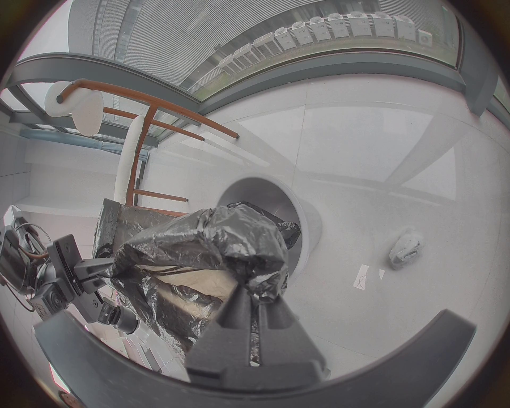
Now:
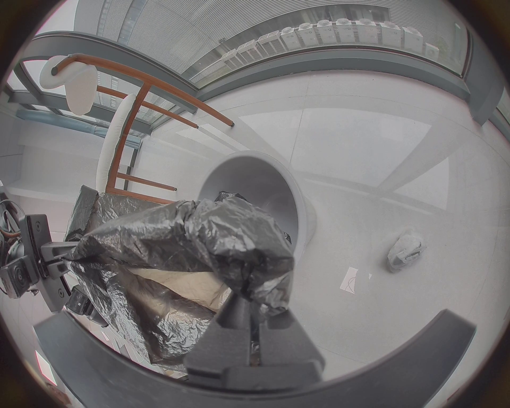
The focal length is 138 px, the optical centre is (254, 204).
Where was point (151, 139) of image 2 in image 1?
[157, 151]
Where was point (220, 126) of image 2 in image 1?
[226, 138]
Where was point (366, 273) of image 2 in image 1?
[371, 271]
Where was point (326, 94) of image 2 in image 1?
[324, 101]
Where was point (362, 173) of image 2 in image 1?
[362, 178]
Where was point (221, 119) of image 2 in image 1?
[226, 133]
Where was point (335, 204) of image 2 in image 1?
[339, 209]
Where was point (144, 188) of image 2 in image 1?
[155, 201]
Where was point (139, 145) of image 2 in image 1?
[147, 157]
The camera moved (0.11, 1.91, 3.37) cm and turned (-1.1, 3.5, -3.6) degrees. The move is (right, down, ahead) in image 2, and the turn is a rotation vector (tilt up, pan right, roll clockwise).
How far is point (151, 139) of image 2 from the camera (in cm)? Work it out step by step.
Match in image 1: (157, 151)
Lens distortion: too large to triangulate
Estimated depth ≈ 148.4 cm
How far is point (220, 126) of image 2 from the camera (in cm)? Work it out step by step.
Match in image 1: (226, 138)
Lens distortion: too large to triangulate
Estimated depth ≈ 62.4 cm
